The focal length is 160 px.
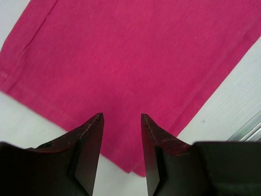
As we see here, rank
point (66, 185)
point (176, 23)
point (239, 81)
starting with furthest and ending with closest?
1. point (239, 81)
2. point (176, 23)
3. point (66, 185)

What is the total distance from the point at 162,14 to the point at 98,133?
0.148 meters

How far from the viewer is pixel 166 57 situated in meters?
0.192

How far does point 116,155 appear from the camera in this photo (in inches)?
8.62

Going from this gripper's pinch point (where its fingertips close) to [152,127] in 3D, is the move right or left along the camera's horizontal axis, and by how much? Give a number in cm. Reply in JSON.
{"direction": "right", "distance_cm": 2.2}

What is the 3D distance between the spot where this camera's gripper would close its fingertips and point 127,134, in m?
0.070

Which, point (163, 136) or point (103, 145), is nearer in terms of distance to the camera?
point (163, 136)

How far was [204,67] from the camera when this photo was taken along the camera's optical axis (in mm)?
198

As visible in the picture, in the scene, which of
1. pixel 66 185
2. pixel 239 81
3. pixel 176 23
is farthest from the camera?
pixel 239 81

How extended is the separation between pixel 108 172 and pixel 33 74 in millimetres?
162

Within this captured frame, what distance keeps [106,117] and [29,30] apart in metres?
0.134

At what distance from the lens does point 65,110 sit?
200 mm

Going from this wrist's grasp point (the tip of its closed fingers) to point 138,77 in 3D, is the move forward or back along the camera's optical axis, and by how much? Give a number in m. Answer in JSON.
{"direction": "forward", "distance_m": 0.046}

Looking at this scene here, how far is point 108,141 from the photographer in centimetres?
21.4

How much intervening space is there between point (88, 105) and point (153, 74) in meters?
0.089

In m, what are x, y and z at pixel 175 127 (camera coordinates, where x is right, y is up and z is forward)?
(0.064, -0.038, 0.214)

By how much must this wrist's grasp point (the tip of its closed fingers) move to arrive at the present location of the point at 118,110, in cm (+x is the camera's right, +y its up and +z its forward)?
(-0.7, 0.2, 5.5)

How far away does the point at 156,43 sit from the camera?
0.188 metres

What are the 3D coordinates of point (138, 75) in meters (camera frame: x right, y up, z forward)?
(0.014, 0.029, 0.195)

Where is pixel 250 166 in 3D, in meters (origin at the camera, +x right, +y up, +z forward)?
(0.024, -0.013, 0.031)

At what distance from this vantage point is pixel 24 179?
46 millimetres

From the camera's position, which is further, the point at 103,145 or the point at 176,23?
the point at 103,145

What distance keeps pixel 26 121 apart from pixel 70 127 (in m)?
0.058

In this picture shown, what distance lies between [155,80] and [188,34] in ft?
0.216

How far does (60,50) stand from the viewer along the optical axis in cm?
18.5

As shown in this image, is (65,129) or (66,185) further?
(65,129)

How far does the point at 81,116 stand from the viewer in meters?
0.202
